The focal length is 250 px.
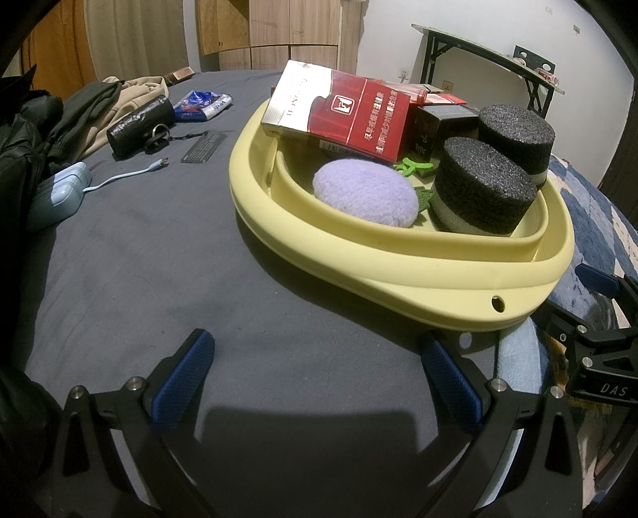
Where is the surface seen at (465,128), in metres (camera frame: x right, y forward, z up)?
(0.119, 0.144, 0.112)

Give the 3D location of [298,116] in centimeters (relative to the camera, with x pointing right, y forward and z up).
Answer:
(-1.0, 12.5, 9.0)

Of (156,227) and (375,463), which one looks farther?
(156,227)

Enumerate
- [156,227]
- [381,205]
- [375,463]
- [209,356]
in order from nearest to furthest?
[375,463] → [209,356] → [381,205] → [156,227]

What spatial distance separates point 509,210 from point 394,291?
8.7cm

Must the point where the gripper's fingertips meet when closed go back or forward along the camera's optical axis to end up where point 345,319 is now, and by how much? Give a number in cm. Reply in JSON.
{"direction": "back", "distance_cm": 2.1}

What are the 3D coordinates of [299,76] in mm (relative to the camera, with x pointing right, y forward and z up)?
(-10, 120, 122)

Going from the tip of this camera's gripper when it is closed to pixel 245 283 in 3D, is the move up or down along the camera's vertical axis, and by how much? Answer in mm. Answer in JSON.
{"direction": "up", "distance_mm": 28}

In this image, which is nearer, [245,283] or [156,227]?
[245,283]

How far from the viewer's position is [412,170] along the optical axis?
0.489 ft

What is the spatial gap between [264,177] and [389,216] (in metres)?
0.075

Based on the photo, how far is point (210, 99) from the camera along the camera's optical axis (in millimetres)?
244

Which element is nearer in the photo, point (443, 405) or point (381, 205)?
point (443, 405)

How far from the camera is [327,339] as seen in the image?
10.5cm

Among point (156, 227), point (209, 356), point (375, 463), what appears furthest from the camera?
point (156, 227)

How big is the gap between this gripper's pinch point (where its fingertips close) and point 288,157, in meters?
0.107

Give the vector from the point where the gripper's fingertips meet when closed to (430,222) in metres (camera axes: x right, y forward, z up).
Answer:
(0.071, 0.007, 0.064)

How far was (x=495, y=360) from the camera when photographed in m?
0.096

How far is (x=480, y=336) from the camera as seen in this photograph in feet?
0.343

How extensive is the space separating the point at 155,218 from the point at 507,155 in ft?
0.824

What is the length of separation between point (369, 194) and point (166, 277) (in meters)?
0.118

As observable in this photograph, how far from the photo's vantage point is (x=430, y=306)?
0.261 feet

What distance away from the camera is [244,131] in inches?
5.64

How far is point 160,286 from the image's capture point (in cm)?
11.6

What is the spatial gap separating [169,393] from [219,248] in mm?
86

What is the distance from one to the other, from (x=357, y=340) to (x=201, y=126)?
27.7 cm

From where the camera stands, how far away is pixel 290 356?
100 millimetres
